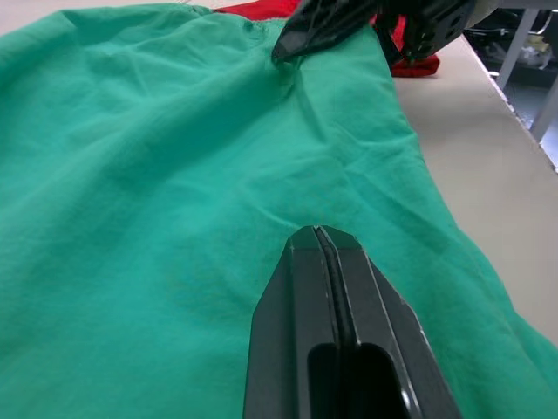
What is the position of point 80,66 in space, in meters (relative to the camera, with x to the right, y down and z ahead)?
(-0.119, -0.087, 0.209)

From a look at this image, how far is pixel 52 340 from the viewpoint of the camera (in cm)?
8.7

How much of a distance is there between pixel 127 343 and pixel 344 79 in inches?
5.25

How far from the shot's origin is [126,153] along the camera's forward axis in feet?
0.41

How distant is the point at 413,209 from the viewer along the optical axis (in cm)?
10.8

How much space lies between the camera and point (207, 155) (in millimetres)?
143

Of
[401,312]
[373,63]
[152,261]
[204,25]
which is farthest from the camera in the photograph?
[204,25]

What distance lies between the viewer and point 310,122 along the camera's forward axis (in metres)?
0.14

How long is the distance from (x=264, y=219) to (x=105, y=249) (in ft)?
0.16

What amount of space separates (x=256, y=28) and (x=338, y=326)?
0.720ft

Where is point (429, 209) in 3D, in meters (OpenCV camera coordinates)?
(0.048, 0.000, 0.107)

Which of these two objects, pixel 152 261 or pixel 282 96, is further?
pixel 282 96

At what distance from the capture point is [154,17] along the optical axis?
244 millimetres

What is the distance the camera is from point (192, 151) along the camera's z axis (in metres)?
0.14

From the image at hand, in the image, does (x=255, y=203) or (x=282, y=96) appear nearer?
(x=255, y=203)

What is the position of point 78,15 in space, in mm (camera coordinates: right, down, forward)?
(-129, -127, 224)

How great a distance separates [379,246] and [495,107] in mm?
193

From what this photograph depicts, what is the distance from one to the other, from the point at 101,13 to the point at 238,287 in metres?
0.23

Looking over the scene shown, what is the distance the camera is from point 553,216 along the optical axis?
0.535 ft

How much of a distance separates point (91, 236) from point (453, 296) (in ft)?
0.34

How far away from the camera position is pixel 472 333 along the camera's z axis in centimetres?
8.1

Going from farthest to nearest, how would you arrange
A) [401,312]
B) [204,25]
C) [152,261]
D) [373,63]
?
1. [204,25]
2. [373,63]
3. [152,261]
4. [401,312]

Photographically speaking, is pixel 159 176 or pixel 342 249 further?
pixel 159 176
